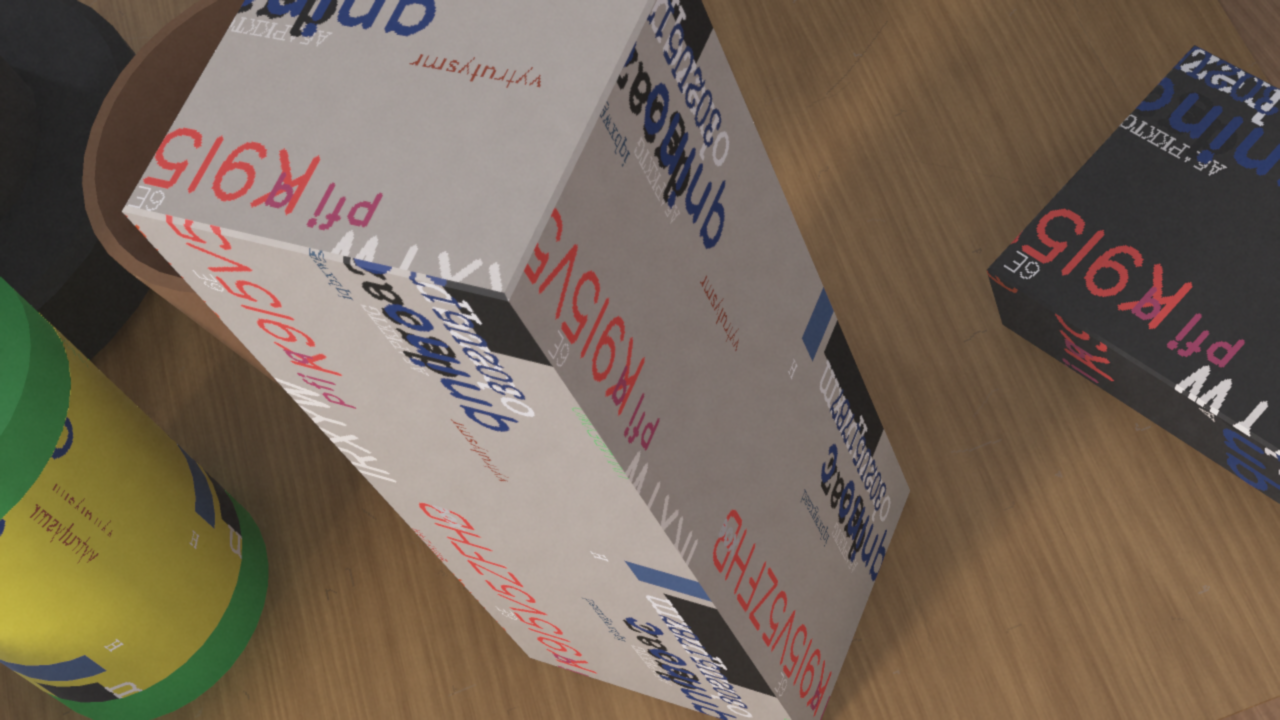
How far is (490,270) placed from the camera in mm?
296

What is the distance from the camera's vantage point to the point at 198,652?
49.4 cm

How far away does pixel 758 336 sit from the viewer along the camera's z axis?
376 mm

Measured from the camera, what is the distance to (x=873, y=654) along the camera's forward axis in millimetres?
458

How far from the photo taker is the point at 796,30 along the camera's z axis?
55.3 centimetres

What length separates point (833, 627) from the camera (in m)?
0.447

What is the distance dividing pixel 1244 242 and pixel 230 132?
0.235m

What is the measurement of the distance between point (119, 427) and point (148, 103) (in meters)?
0.074

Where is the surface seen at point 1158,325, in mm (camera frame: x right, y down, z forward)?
(113, -8, 447)

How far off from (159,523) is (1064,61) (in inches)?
9.89

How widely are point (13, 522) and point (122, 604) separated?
4.5cm

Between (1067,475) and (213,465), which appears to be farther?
(213,465)

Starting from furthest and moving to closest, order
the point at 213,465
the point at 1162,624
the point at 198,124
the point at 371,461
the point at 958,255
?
the point at 213,465 → the point at 958,255 → the point at 1162,624 → the point at 371,461 → the point at 198,124

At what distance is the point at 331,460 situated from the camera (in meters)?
0.528

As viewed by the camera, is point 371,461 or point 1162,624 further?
point 1162,624

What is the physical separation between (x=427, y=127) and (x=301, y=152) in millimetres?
21

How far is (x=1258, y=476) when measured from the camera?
1.452 feet

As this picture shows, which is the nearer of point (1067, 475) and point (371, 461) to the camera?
point (371, 461)

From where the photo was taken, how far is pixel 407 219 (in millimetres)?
305

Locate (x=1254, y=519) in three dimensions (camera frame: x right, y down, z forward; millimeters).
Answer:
(134, 35, 447)

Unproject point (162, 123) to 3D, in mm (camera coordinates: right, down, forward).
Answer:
(-109, -54, 469)

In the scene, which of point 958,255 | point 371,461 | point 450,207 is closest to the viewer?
point 450,207

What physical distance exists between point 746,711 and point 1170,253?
0.452 feet
